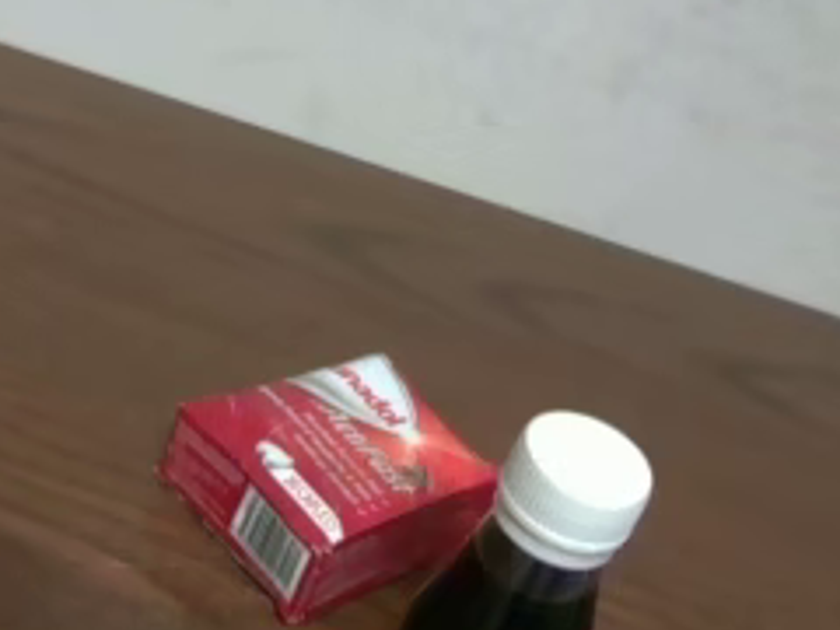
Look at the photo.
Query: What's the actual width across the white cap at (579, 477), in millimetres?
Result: 30 millimetres
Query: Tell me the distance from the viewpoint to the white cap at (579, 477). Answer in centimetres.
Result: 24.3 centimetres
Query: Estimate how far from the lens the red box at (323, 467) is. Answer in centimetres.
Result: 33.6 centimetres
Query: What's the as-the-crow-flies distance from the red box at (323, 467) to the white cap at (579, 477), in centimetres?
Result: 10.8 centimetres
